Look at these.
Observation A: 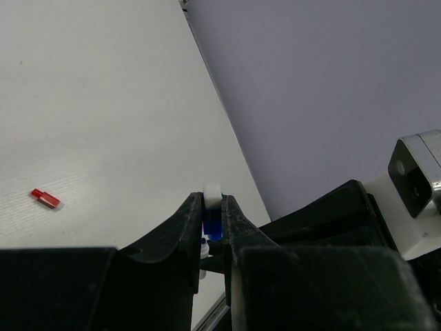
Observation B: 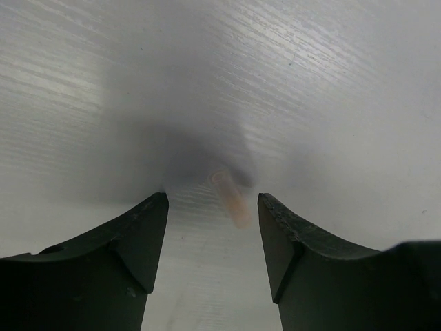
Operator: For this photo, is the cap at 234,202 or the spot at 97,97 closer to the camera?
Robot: spot at 97,97
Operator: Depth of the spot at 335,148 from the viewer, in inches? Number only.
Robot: 6.1
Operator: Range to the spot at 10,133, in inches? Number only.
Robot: 4.6
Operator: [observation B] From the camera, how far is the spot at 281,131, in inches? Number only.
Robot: 5.6
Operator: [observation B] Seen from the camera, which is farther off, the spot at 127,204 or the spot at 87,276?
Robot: spot at 127,204
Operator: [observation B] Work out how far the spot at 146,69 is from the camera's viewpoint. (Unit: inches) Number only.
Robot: 4.4
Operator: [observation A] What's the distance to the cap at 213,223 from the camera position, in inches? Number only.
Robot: 6.0
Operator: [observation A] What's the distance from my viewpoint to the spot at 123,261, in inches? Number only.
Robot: 1.6
